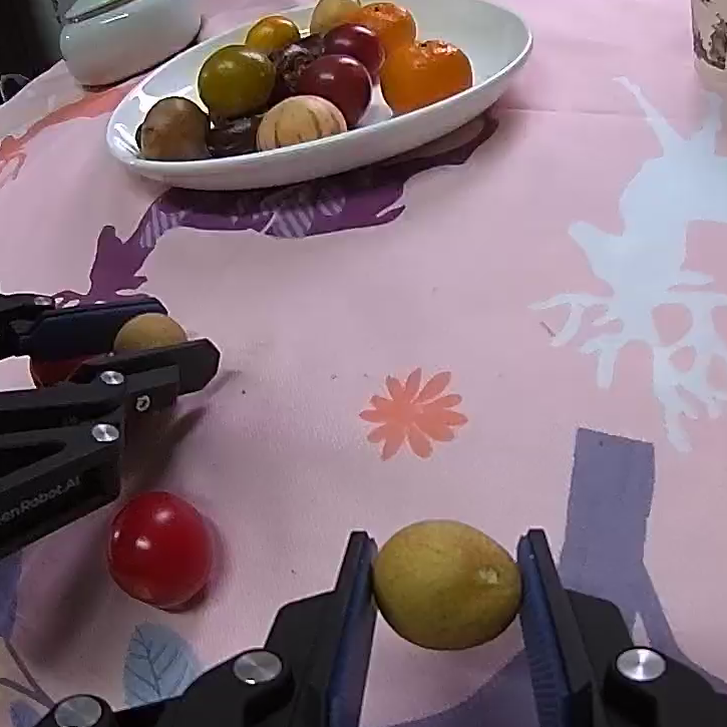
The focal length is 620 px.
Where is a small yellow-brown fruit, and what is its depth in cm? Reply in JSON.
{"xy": [445, 583], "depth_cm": 10.1}
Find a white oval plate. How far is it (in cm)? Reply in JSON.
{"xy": [484, 31], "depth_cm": 34.1}
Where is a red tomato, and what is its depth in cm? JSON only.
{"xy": [160, 552], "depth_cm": 14.5}
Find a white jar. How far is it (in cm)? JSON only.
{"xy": [133, 22], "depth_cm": 40.9}
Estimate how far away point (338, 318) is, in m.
0.220
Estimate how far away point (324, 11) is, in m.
0.357
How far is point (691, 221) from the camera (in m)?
0.233
